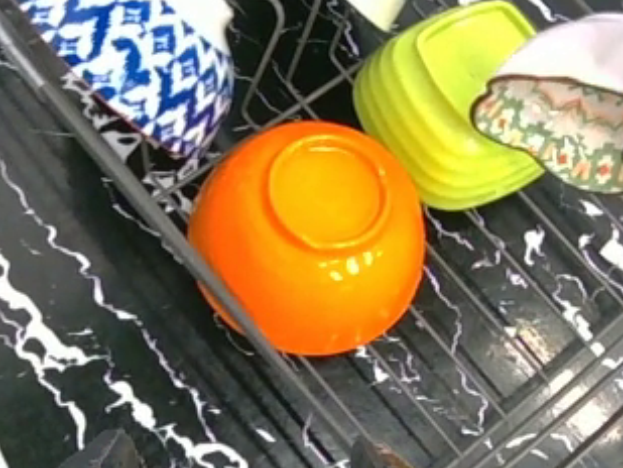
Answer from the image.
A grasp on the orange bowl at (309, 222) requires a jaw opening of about 9.7 cm.
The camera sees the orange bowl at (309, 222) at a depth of 33.9 cm.
